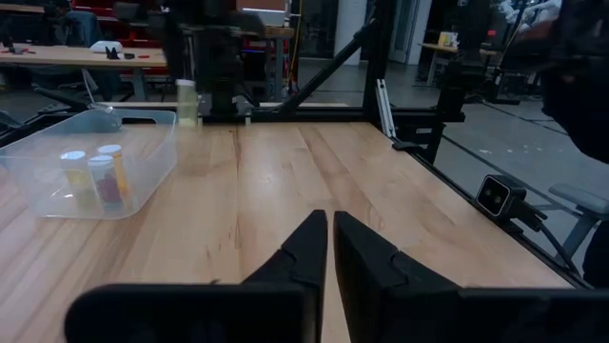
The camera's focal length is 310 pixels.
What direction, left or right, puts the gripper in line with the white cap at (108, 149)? Left.
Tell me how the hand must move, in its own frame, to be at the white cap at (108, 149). 26.2 cm to the left, 4.6 cm down, 27.7 cm forward.
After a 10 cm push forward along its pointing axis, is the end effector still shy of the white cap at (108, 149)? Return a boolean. True
